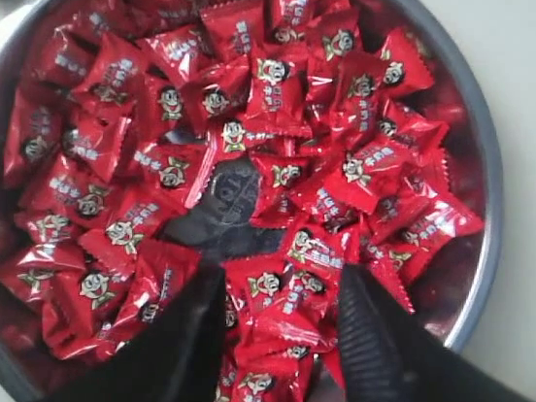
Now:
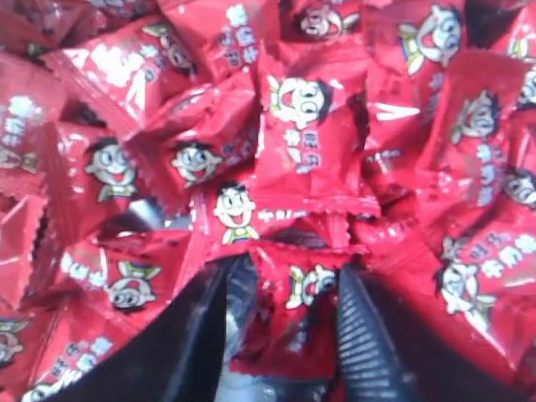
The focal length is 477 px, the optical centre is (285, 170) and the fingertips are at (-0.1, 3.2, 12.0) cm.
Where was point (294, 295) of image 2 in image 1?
[276, 180]
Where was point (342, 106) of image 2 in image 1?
[294, 75]
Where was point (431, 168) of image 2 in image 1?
[336, 110]
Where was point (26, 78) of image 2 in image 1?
[129, 50]
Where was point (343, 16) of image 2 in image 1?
[297, 32]
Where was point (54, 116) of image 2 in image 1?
[143, 71]
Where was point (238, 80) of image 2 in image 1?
[240, 60]
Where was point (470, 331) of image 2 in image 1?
[357, 187]
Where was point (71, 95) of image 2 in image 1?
[151, 62]
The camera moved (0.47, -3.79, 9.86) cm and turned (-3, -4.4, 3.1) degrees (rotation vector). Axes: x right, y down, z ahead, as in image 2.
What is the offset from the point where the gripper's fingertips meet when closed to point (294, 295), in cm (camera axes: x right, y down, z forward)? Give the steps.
Match in image 1: (276, 180)
Lens distortion: small
Without the rotation = (276, 180) rotated by (3, 4.4, -3.1) degrees = (313, 154)
Parallax in y = 154 - 295 = -141 px
Pixels from centre = 154 - 170 = -16 px
Depth = (focal length * move down - pixels from centre * move ahead) / parallax = (477 * (-3.79) - (-16) * 9.86) / (-141) = (-1807.83 - (-157.76)) / (-141) = -1650.07 / (-141) = 11.7 cm
Right of the camera = (x - centre x) * depth / focal length = (294 - 285) * 11.7 / 477 = 0.2 cm
Down from the camera = (y - centre y) * depth / focal length = (295 - 170) * 11.7 / 477 = 3.1 cm
From the fingertips = (right, down, depth) - fingertips = (0.2, 3.1, 11.7) - (-0.1, 3.2, 12.0) = (0.3, -0.1, -0.3) cm
Between the fingers? yes
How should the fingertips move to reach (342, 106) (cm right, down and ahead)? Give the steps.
Match in image 1: (294, 75)
Lens distortion: small
Without the rotation = (294, 75) rotated by (3, 4.4, -3.1) degrees = (325, 47)
Parallax in y = 47 - 106 = -59 px
Pixels from centre = 47 - 170 = -123 px
Depth = (focal length * move down - pixels from centre * move ahead) / parallax = (477 * (-3.79) - (-123) * 9.86) / (-59) = (-1807.83 - (-1212.78)) / (-59) = -595.05 / (-59) = 10.1 cm
Right of the camera = (x - centre x) * depth / focal length = (342 - 285) * 10.1 / 477 = 1.2 cm
Down from the camera = (y - centre y) * depth / focal length = (106 - 170) * 10.1 / 477 = -1.4 cm
From the fingertips = (right, down, depth) - fingertips = (1.2, -1.4, 10.1) - (-0.1, 3.2, 12.0) = (1.3, -4.6, -1.9) cm
Between the fingers? no
